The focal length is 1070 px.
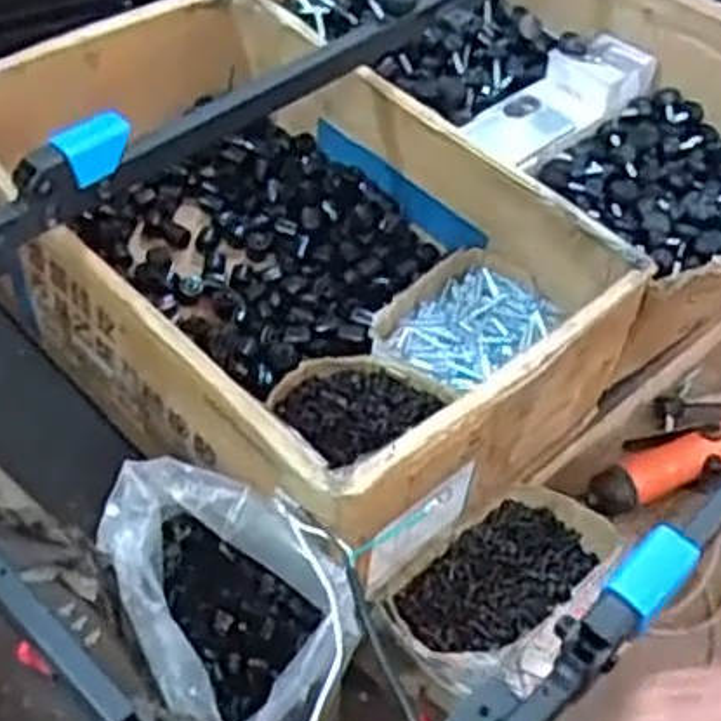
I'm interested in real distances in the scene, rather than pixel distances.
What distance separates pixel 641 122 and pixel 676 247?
19.0 centimetres

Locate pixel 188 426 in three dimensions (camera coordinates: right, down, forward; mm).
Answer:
(-122, 47, 754)

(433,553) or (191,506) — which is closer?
(191,506)

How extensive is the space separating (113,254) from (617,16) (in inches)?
25.47

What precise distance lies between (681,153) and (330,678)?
726 mm

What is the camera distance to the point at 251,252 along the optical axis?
3.374ft

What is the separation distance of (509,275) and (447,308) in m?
0.065

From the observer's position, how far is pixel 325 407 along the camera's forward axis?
2.744 ft

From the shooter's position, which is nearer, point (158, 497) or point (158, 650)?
point (158, 650)

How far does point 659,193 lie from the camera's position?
1.067 meters

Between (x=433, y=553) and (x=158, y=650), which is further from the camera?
(x=433, y=553)

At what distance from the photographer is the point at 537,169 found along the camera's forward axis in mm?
1092

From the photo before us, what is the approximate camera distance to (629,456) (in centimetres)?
94.2

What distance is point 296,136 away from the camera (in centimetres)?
109.5

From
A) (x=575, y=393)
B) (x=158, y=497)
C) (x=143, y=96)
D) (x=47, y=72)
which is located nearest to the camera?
(x=158, y=497)

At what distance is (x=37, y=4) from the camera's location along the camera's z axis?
1719mm

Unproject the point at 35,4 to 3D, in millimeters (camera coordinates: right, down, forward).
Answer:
(-526, -577, 1716)

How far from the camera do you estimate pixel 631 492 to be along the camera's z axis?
91.9 centimetres

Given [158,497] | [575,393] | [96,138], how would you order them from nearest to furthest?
1. [158,497]
2. [96,138]
3. [575,393]

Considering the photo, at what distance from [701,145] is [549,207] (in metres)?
0.339

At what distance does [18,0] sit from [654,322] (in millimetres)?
1238

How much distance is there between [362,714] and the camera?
30.67 inches

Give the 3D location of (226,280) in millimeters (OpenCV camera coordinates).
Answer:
(-126, -75, 1003)
